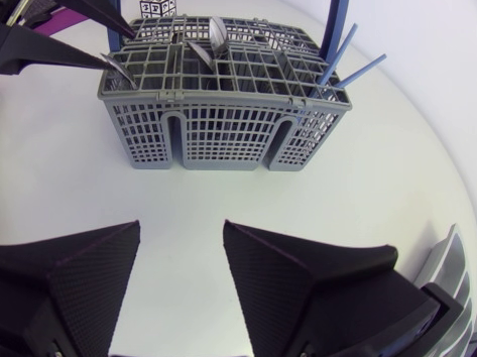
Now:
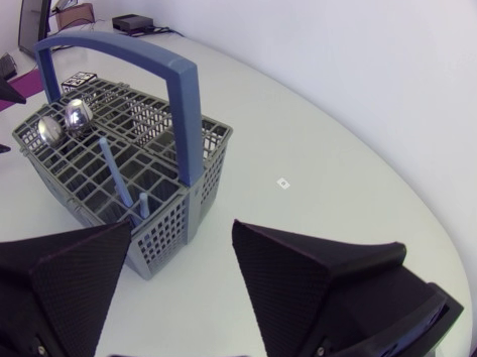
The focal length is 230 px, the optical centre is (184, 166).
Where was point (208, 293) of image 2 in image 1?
[311, 163]
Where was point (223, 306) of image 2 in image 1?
[323, 174]
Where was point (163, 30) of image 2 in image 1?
out of view
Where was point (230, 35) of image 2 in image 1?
out of view
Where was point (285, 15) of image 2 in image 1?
out of view
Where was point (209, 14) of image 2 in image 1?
out of view
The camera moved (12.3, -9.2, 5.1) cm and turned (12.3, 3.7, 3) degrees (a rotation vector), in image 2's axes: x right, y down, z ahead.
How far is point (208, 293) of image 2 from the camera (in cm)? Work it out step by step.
In image 1: (311, 163)
Lens distortion: too large to triangulate
Depth ≈ 22.1 cm
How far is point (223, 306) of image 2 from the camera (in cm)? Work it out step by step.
In image 1: (323, 174)
Lens distortion: too large to triangulate
Depth ≈ 21.1 cm
